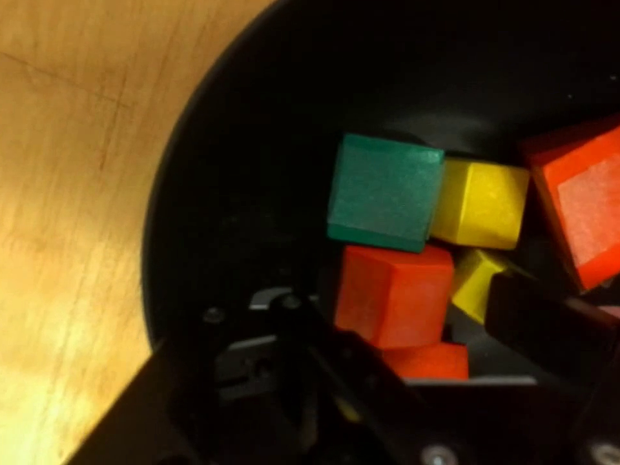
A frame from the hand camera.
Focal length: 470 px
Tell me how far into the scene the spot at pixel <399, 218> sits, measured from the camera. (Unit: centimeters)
approximately 15.3 centimeters

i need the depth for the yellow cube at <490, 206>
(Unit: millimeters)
approximately 154 millimeters

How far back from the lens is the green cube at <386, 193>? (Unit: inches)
approximately 6.0 inches

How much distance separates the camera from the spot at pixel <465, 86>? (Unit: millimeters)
approximately 156 millimeters

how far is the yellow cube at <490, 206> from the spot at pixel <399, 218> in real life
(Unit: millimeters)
approximately 31 millimeters

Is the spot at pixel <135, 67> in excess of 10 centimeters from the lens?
yes

